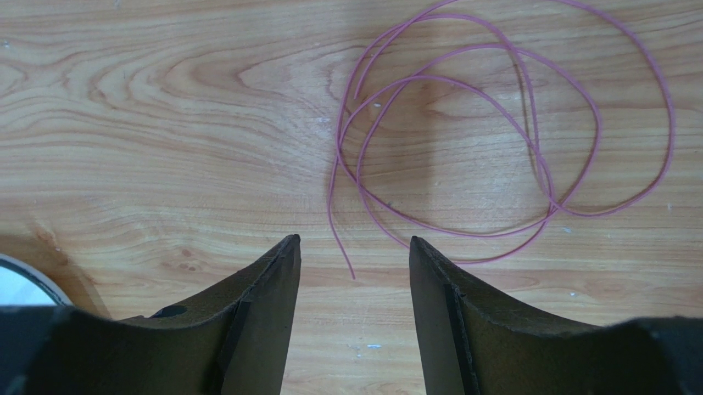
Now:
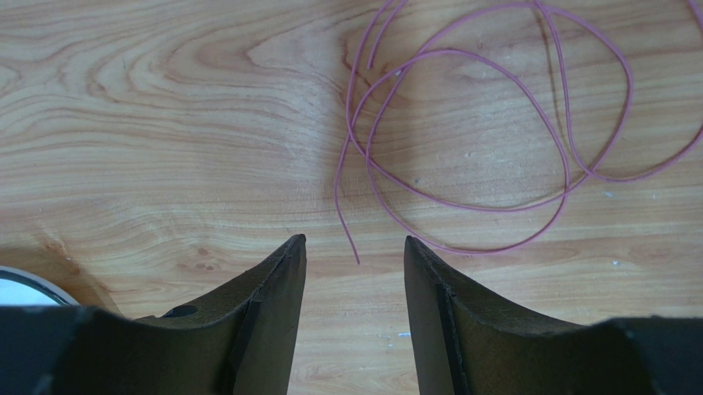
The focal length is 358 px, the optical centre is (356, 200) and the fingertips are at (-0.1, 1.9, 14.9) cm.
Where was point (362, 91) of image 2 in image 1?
[345, 118]
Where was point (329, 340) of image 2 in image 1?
[301, 346]
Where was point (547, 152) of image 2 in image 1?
[511, 187]
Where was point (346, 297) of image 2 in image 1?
[320, 306]
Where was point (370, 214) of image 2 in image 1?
[345, 231]
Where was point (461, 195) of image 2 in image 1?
[431, 220]
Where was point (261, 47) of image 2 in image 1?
[252, 70]
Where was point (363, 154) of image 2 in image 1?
[344, 175]
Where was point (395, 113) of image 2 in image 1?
[372, 140]
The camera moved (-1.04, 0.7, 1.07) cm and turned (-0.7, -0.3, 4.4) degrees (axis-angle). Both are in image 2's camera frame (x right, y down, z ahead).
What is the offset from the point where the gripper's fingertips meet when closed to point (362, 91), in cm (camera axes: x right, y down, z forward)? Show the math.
Match in image 1: (345, 118)
Lens distortion: small
Corrected for the turn = (345, 118) rotated by (0.7, 0.3, -4.4) degrees = (340, 114)
Parallax in y = 114 - 91 = 23 px
Pixels from centre = 114 - 200 = -86 px
Depth = (focal length * move down - pixels from centre * move ahead) / parallax = (358 * 0.7 - (-86) * 1.07) / 23 = (250.6 - (-92.02)) / 23 = 342.62 / 23 = 14.9 cm
Right of the camera = (x - centre x) * depth / focal length = (362 - 356) * 14.9 / 358 = 0.2 cm
Down from the camera = (y - centre y) * depth / focal length = (91 - 200) * 14.9 / 358 = -4.5 cm
From the fingertips = (right, down, depth) - fingertips = (0.2, -4.5, 14.9) - (-0.1, 1.9, 14.9) = (0.3, -6.4, 0.0) cm
Between the fingers? no
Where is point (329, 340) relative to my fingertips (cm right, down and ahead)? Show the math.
Match in image 1: (301, 346)
Lens distortion: small
Corrected for the turn = (301, 346) rotated by (0.7, 0.3, -4.4) degrees = (314, 345)
Parallax in x = 314 - 329 = -15 px
Pixels from centre = 314 - 356 = -42 px
Depth = (focal length * move right - pixels from centre * move ahead) / parallax = (358 * (-1.04) - (-42) * 1.07) / (-15) = (-372.32 - (-44.94)) / (-15) = -327.38 / (-15) = 21.8 cm
Right of the camera = (x - centre x) * depth / focal length = (329 - 356) * 21.8 / 358 = -1.6 cm
Down from the camera = (y - centre y) * depth / focal length = (340 - 200) * 21.8 / 358 = 8.5 cm
From the fingertips = (right, down, depth) - fingertips = (-1.6, 8.5, 21.8) - (-0.1, 1.9, 14.9) = (-1.5, 6.6, 6.9) cm
Between the fingers? no
